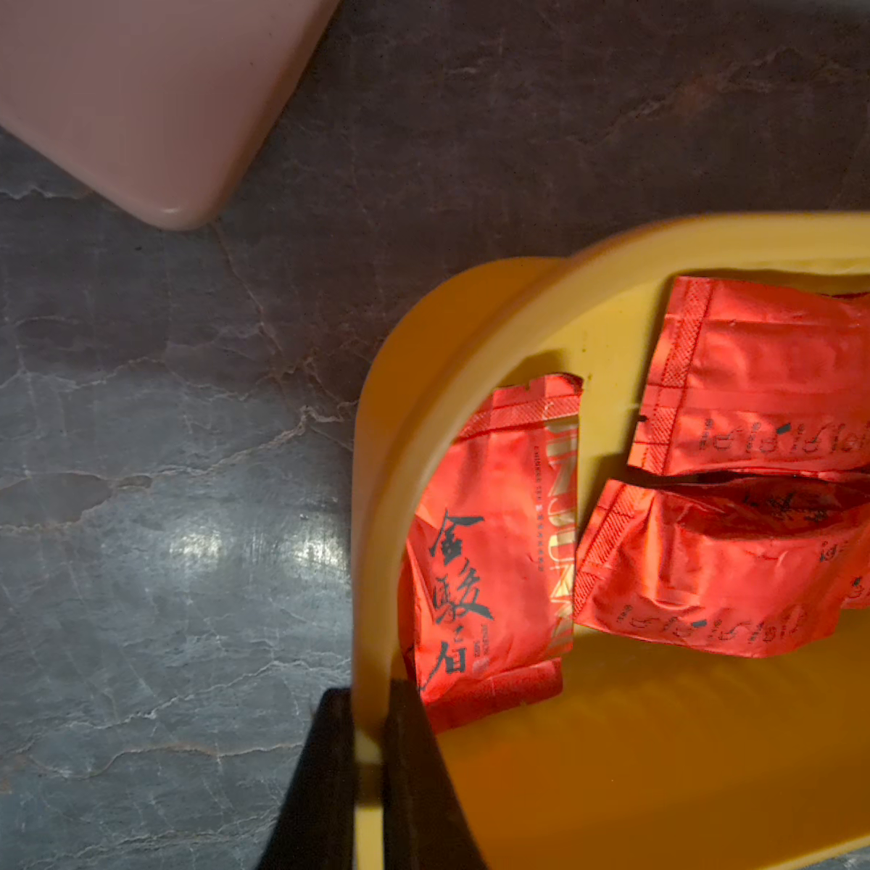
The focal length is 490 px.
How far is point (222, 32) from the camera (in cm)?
10.5
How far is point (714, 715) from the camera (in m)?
0.169
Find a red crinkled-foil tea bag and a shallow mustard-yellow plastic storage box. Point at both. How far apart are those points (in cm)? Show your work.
Red crinkled-foil tea bag: at (782, 370), depth ≈ 13.6 cm
Shallow mustard-yellow plastic storage box: at (690, 759), depth ≈ 15.9 cm
Offset in the image plane ≈ 11.7 cm
Depth offset = 15.9 − 13.6 = 2.3 cm
Total distance = √(offset in the image plane² + depth offset²) = √(11.7² + 2.3²) = 11.9 cm
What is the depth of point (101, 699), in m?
0.174
